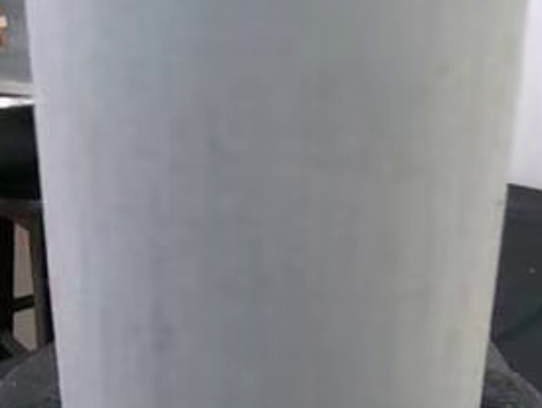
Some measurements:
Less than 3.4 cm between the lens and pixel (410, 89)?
Nope.

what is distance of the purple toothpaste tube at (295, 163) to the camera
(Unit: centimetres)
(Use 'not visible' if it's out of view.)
not visible

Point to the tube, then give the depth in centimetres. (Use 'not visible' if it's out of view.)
(272, 198), 5.1 cm

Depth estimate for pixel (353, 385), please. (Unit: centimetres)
5.4 cm.

